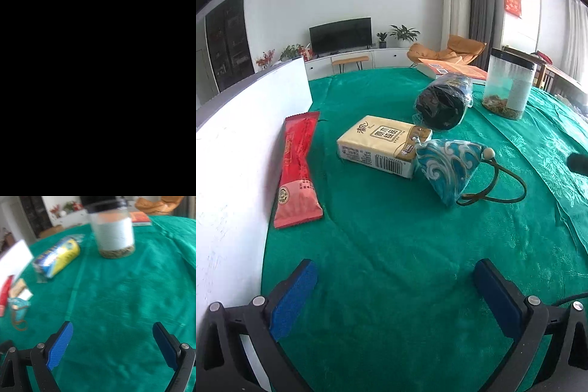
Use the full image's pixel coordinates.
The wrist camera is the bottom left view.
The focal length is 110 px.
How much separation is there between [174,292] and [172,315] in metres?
0.04

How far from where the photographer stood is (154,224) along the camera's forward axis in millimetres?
304

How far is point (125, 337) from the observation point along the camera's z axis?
11.8 centimetres

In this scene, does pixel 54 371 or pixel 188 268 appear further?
pixel 188 268

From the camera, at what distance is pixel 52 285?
0.728ft

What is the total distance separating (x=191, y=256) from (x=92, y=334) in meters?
0.24

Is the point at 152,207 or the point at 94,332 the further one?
the point at 152,207

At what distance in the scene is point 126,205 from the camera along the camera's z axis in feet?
0.48

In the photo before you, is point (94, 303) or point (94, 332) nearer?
point (94, 332)

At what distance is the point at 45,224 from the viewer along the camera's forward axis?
250.7 cm

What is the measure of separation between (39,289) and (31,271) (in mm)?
124

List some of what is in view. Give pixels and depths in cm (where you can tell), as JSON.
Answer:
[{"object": "clear black-lidded jar", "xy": [113, 230]}, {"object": "roll", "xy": [59, 259], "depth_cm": 22.1}]

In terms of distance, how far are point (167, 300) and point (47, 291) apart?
0.21 metres

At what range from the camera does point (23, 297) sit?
0.20m

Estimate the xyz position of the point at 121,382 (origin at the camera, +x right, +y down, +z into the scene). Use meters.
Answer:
(0.021, 0.093, 0.087)

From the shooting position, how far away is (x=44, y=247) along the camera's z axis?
0.42m

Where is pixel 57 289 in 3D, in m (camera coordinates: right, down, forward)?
(-0.080, -0.009, 0.209)

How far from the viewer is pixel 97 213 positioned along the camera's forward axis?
152 mm
